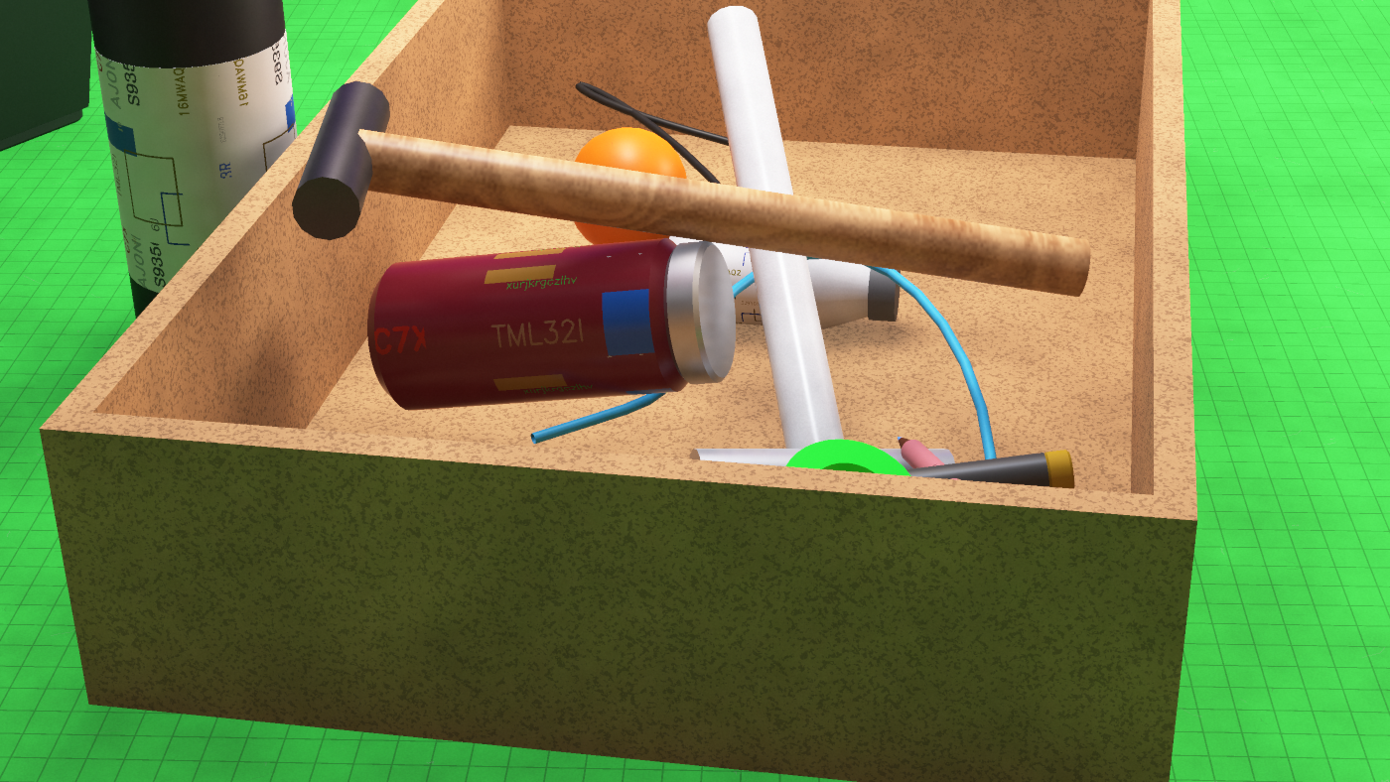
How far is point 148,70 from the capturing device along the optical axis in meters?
1.004

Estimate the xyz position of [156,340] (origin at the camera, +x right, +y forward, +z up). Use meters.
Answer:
(-0.205, 0.845, 0.019)

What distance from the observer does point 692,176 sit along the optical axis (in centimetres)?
127.1

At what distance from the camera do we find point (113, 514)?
2.612 feet

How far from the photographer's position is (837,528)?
74.5cm

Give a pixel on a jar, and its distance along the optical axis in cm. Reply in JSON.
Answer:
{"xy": [552, 325], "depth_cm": 92.4}

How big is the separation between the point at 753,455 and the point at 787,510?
0.173 meters

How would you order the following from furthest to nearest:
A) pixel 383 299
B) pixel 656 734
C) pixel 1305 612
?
pixel 383 299 → pixel 1305 612 → pixel 656 734

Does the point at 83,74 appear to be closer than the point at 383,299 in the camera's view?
No

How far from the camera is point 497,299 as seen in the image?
93.2cm

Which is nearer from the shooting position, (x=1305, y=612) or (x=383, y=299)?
(x=1305, y=612)

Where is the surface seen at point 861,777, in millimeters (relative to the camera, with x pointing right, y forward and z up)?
(59, 793, -138)

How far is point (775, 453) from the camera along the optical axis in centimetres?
92.1

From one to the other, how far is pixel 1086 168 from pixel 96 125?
598 millimetres

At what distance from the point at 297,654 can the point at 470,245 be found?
41.9 centimetres

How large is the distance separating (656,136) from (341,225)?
0.262 meters

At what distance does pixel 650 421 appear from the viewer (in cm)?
102.1

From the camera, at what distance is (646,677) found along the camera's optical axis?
0.788m
